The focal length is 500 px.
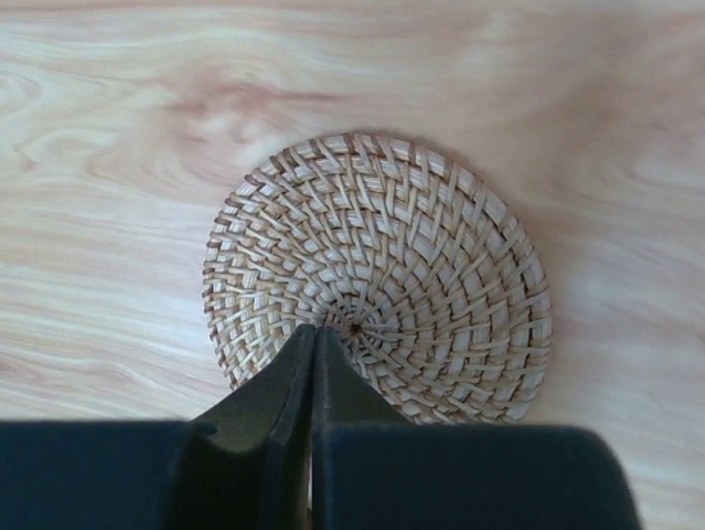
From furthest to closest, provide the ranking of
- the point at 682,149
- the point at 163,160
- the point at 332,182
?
the point at 163,160 → the point at 332,182 → the point at 682,149

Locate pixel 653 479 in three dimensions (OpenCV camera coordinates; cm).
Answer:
(8.1, 5.8, 13.4)

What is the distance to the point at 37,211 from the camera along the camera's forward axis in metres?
0.184

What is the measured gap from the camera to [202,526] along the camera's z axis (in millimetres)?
37

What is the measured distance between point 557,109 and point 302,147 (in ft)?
0.220

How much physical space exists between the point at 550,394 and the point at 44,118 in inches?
7.44

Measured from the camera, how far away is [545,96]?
0.402ft

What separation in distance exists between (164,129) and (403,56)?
0.079 meters

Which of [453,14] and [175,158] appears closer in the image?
[453,14]

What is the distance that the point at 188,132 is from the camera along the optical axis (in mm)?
156

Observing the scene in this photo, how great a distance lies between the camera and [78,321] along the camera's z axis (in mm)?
191

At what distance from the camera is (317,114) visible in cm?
14.1

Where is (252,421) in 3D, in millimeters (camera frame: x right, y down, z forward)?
(-16, 25, 77)

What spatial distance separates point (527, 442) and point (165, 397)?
0.586 ft

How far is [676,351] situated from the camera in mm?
124

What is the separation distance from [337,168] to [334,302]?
1.52 inches

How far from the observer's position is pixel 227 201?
6.01 inches

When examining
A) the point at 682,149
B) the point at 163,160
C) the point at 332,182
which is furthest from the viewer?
the point at 163,160

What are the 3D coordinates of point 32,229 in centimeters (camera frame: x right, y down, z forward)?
(-12.3, -1.4, 18.7)

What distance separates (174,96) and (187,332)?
7.9 cm

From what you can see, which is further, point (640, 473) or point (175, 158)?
point (175, 158)

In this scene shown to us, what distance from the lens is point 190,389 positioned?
18.1 cm

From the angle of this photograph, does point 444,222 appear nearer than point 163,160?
Yes
